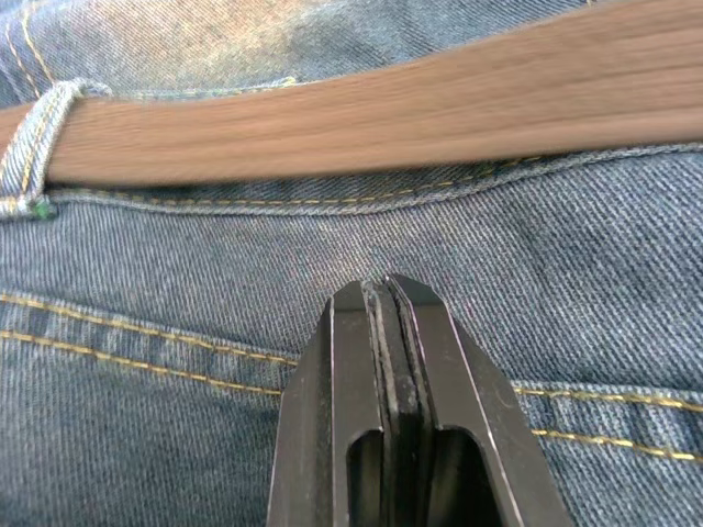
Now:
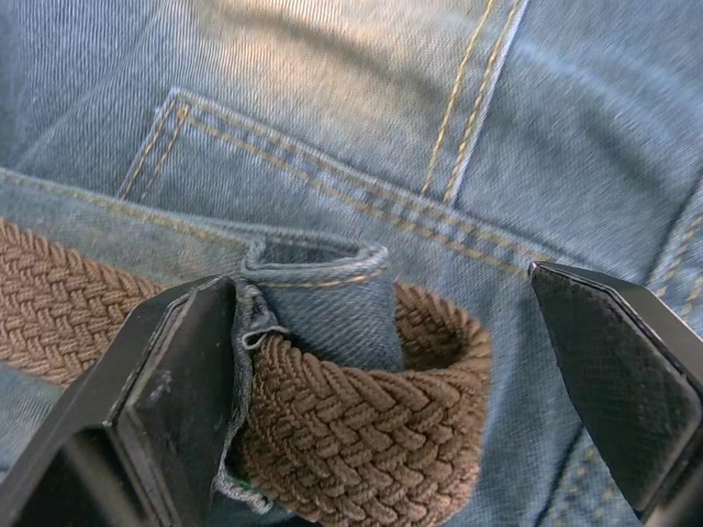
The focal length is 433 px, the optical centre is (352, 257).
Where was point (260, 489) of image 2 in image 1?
out of view
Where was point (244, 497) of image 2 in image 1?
out of view
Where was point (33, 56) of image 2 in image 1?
out of view
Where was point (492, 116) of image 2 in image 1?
out of view
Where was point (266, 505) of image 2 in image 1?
out of view
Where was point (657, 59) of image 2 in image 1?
out of view
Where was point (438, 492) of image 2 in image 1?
out of view
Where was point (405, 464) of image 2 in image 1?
out of view
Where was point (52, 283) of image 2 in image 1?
out of view
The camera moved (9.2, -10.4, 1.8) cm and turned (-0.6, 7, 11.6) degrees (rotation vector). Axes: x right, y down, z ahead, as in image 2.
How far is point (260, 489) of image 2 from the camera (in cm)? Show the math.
Match in image 1: out of view, so can't triangulate
Estimated depth ≈ 8.3 cm
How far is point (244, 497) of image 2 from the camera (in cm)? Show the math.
Match in image 1: out of view, so can't triangulate
Estimated depth ≈ 8.7 cm
